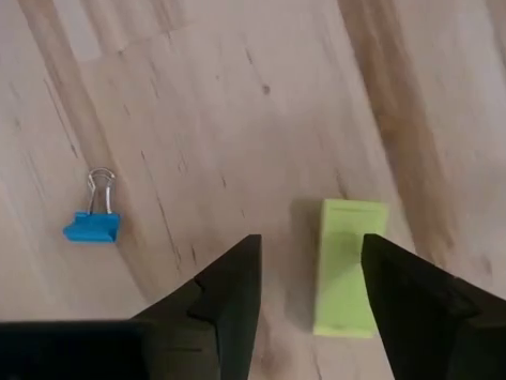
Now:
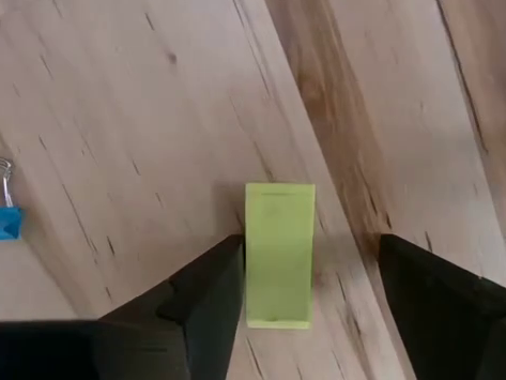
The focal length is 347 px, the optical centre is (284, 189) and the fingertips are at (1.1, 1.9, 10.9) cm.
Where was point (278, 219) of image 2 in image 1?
[351, 234]
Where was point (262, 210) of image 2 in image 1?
[340, 223]
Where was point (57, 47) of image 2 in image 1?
[166, 76]
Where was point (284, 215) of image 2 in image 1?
[356, 230]
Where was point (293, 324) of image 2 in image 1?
[357, 333]
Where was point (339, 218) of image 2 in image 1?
[405, 236]
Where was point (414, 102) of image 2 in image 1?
[478, 141]
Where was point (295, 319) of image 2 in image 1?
[359, 328]
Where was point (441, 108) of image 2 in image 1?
[501, 144]
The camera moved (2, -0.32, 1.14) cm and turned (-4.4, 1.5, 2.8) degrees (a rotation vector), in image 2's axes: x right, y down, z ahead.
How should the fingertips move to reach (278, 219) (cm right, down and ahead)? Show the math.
Match in image 1: (351, 234)
Lens distortion: small
Without the rotation = (351, 234) rotated by (4.4, -1.5, -2.8) degrees = (343, 204)
Parallax in x = 343 - 278 = 65 px
Pixels from centre = 343 - 284 = 59 px
Depth = (focal length * move right - pixels from centre * move ahead) / parallax = (347 * 2 - 59 * 1.14) / 65 = (694 - 67.26) / 65 = 626.74 / 65 = 9.6 cm
Right of the camera = (x - centre x) * depth / focal length = (278 - 284) * 9.6 / 347 = -0.2 cm
Down from the camera = (y - centre y) * depth / focal length = (219 - 189) * 9.6 / 347 = 0.8 cm
From the fingertips = (right, down, depth) - fingertips = (-0.2, 0.8, 9.6) - (1.1, 1.9, 10.9) = (-1.3, -1.1, -1.3) cm
Would closing now pinch that exact spot? maybe
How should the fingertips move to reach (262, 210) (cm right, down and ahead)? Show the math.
Match in image 1: (340, 223)
Lens distortion: small
Without the rotation = (340, 223) rotated by (4.4, -1.5, -2.8) degrees = (331, 194)
Parallax in x = 331 - 262 = 69 px
Pixels from centre = 331 - 284 = 47 px
Depth = (focal length * move right - pixels from centre * move ahead) / parallax = (347 * 2 - 47 * 1.14) / 69 = (694 - 53.58) / 69 = 640.42 / 69 = 9.3 cm
Right of the camera = (x - centre x) * depth / focal length = (262 - 284) * 9.3 / 347 = -0.6 cm
Down from the camera = (y - centre y) * depth / focal length = (210 - 189) * 9.3 / 347 = 0.6 cm
From the fingertips = (right, down, depth) - fingertips = (-0.6, 0.6, 9.3) - (1.1, 1.9, 10.9) = (-1.7, -1.3, -1.6) cm
Would closing now pinch that exact spot? maybe
